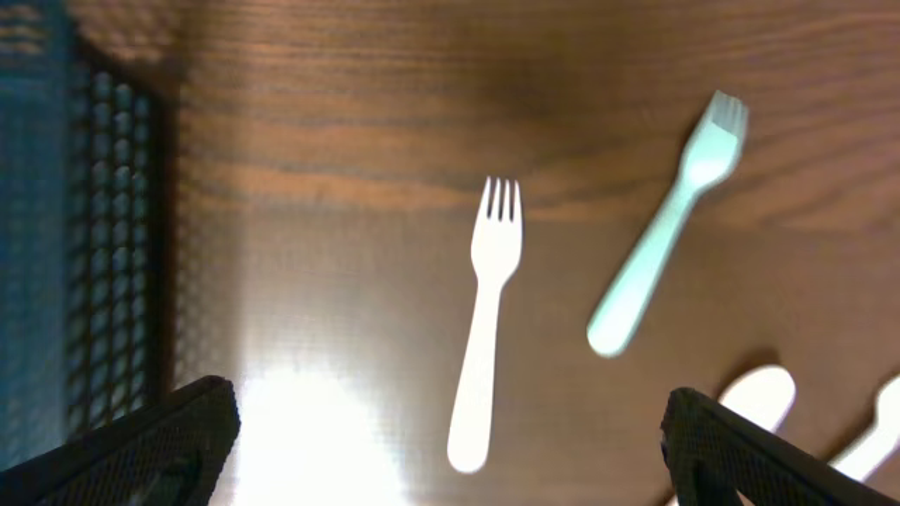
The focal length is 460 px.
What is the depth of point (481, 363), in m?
0.254
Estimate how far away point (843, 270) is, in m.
0.261
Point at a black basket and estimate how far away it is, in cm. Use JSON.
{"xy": [86, 149], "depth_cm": 17.7}
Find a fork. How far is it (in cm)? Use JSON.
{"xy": [498, 222], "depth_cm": 25.3}
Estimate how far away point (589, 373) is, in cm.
25.7
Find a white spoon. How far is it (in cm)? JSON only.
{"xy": [761, 392], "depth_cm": 25.4}
